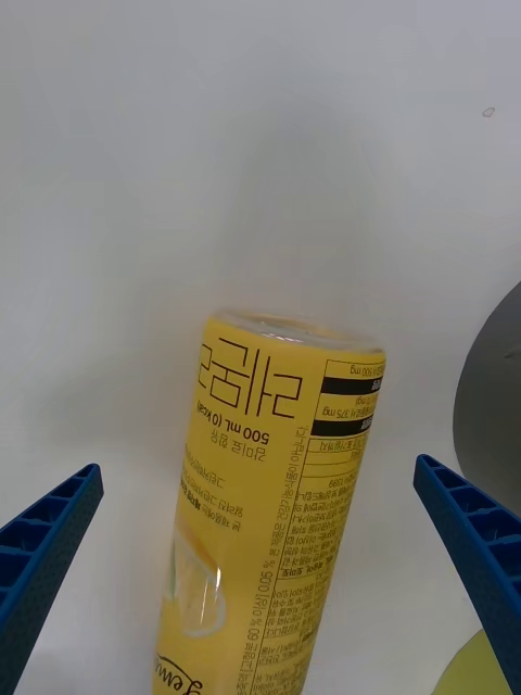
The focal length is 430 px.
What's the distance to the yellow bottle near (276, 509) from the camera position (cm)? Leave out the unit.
12.9
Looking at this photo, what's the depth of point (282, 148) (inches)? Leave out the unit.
6.5
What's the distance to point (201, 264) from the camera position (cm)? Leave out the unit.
16.7
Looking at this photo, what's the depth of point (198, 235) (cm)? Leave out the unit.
16.4
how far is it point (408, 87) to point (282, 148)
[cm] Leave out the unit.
6.0
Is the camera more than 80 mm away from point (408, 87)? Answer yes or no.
yes
